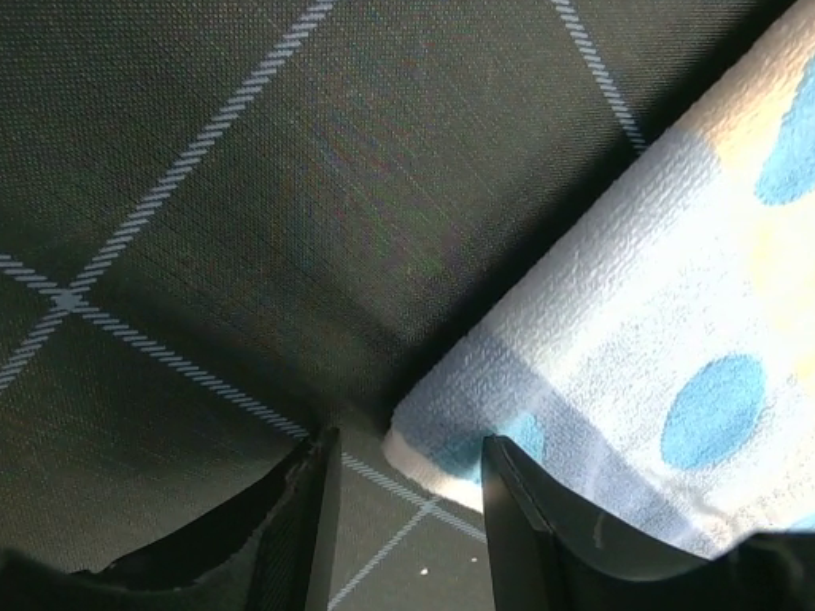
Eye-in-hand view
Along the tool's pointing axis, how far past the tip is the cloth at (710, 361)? 38 mm.
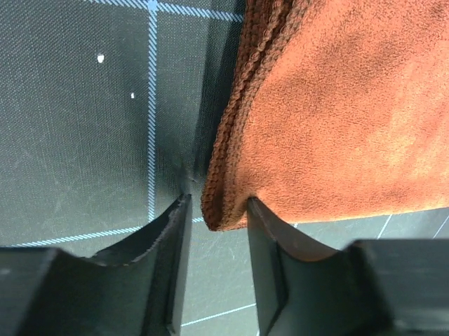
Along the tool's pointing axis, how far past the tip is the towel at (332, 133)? 30 mm.
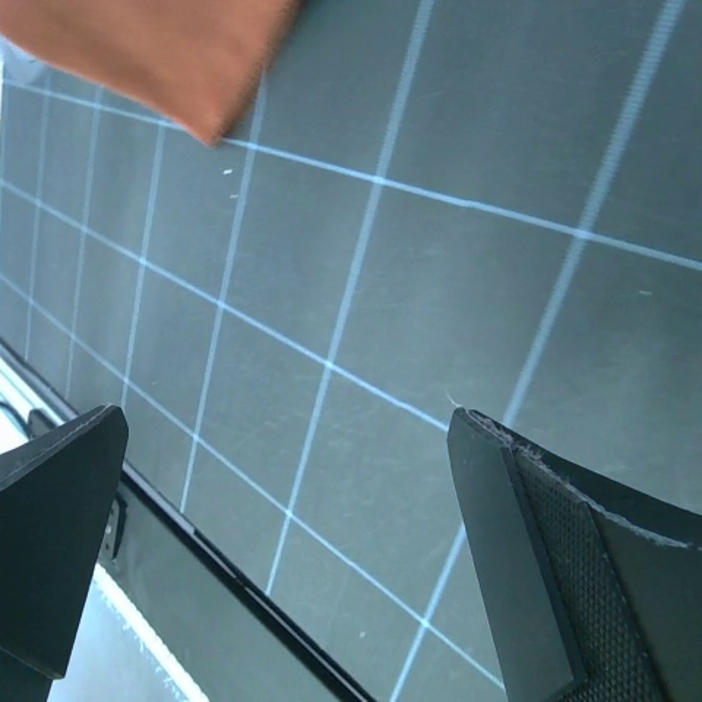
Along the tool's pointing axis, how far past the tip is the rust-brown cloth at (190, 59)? 289 mm.
